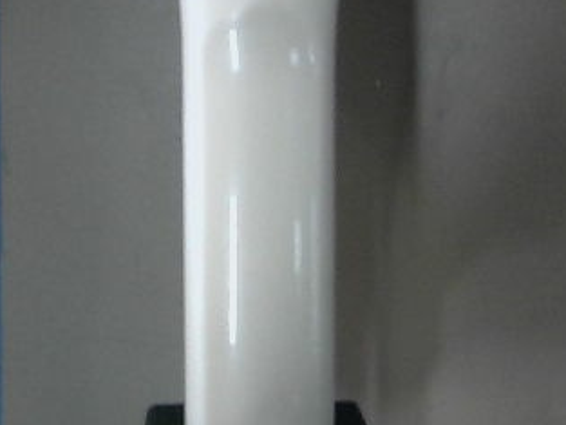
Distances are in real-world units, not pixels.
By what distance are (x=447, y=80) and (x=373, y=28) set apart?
18 millimetres

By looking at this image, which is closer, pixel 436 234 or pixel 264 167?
pixel 264 167

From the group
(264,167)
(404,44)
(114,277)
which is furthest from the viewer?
(114,277)

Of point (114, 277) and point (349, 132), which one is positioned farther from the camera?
point (114, 277)

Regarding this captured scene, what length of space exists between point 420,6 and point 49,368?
12.4cm

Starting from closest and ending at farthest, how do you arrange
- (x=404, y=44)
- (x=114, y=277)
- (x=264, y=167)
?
1. (x=264, y=167)
2. (x=404, y=44)
3. (x=114, y=277)

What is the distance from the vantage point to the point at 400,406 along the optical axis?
0.19m

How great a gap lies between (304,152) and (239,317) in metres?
0.03

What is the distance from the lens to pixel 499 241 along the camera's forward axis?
0.18m

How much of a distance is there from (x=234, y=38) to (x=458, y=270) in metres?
0.08

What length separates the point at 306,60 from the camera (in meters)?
0.12

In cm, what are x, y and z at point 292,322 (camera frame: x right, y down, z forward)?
(0.1, 1.6, 12.7)

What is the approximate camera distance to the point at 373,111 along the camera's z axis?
174 millimetres

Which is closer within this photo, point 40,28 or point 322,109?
point 322,109

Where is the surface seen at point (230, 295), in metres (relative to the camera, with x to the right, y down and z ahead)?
(-0.008, 0.012, 0.126)

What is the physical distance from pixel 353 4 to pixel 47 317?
0.10m

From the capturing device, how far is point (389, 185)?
0.585ft

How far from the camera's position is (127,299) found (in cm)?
19.7

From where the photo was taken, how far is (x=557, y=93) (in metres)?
0.17

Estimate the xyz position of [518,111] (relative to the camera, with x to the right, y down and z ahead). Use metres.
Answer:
(0.046, -0.020, 0.169)

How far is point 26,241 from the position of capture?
197mm

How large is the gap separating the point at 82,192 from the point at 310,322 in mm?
82

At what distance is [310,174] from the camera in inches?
4.97
